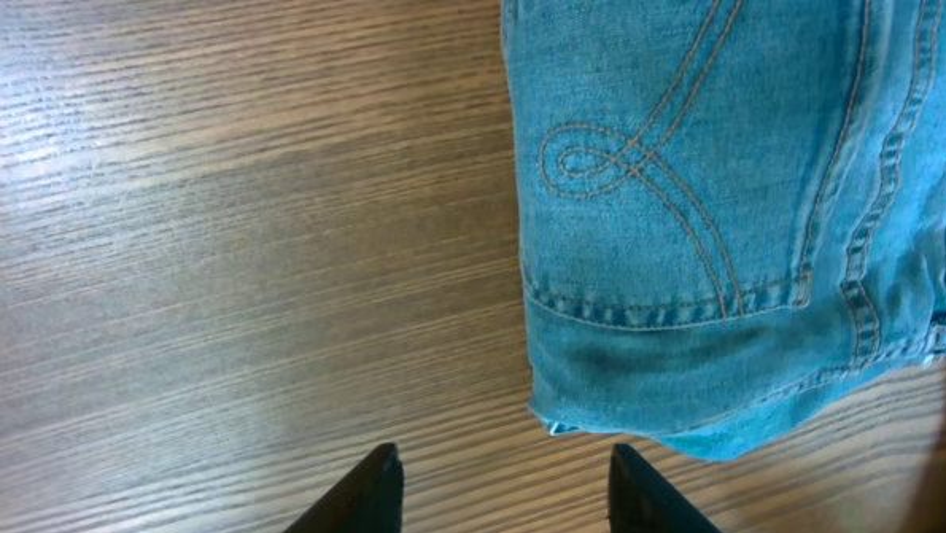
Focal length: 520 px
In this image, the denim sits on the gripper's right.
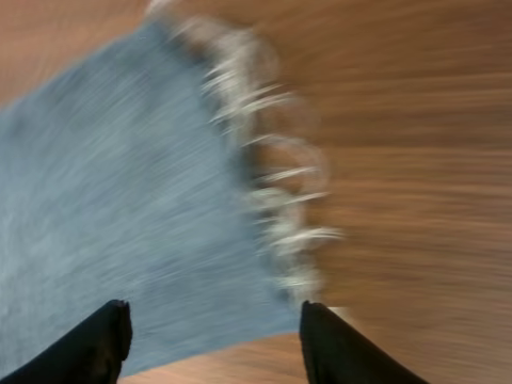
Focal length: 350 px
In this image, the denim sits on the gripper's left.
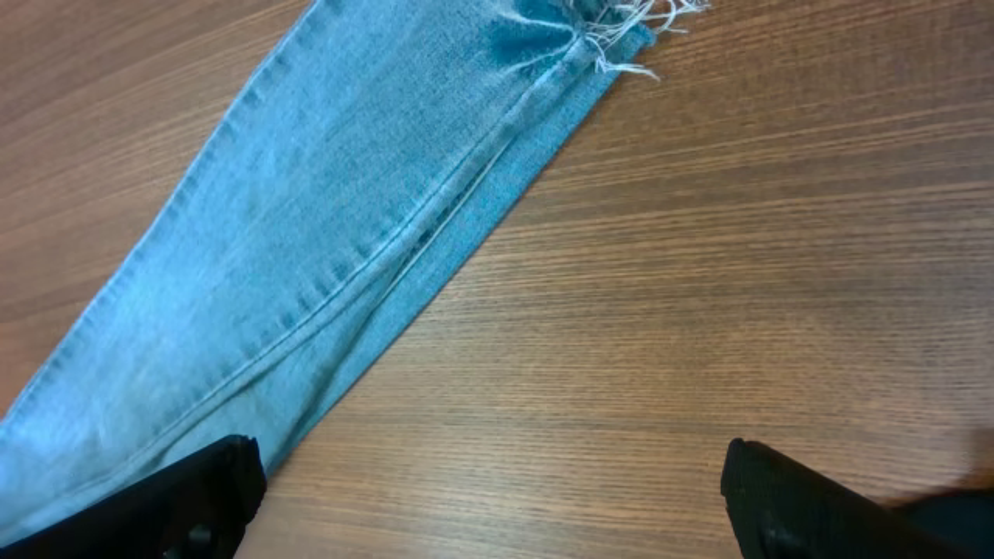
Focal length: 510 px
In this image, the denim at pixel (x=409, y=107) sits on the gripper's left.
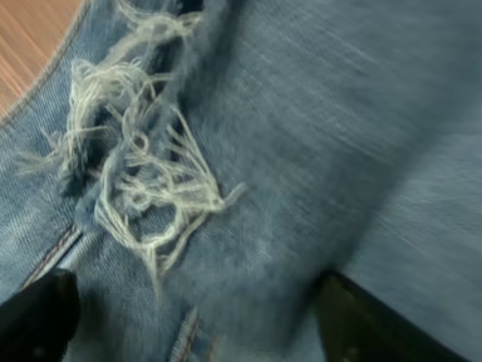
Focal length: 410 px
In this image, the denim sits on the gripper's right.
